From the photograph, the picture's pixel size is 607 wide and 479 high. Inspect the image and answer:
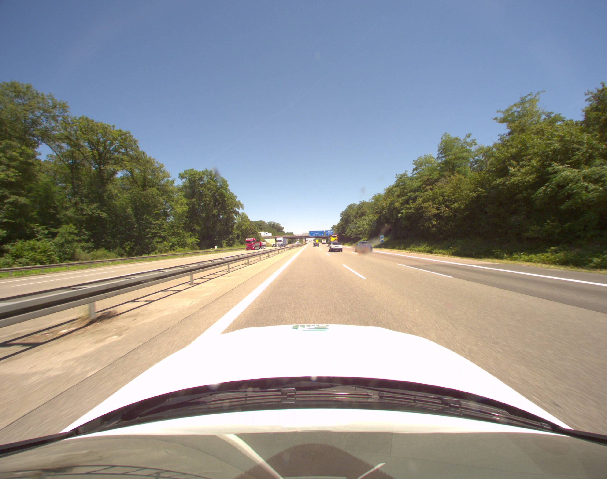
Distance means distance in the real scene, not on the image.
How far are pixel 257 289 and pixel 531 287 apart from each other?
351 inches

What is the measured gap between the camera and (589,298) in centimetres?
592

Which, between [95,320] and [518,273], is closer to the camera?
[95,320]

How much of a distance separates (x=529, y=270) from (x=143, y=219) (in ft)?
221

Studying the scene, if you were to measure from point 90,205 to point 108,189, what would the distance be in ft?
39.2

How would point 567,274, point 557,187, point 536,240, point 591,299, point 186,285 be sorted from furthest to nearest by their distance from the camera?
point 536,240 → point 557,187 → point 567,274 → point 186,285 → point 591,299

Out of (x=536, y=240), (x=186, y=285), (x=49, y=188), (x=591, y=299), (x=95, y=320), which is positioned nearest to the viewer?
(x=95, y=320)

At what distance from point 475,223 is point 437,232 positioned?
20.9ft

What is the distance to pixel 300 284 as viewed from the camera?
827 centimetres

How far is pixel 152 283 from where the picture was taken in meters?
6.03

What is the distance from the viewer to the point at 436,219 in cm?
3130

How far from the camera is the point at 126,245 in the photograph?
45462 millimetres

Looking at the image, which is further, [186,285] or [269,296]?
[186,285]

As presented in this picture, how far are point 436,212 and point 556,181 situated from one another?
12.7 metres

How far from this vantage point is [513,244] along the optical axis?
19326 mm

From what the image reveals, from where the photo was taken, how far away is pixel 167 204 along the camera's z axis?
201 feet

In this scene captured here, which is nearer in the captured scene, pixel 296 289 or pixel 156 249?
pixel 296 289

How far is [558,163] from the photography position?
15933mm

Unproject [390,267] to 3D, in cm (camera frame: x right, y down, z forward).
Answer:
(486, 172, 1336)

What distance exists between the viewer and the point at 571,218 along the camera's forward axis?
15.8m

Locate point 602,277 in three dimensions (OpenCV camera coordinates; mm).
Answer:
(11656, 1549, 8977)

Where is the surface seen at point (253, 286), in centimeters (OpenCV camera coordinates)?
(-198, 172, 823)

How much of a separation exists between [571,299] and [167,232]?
71.2 metres
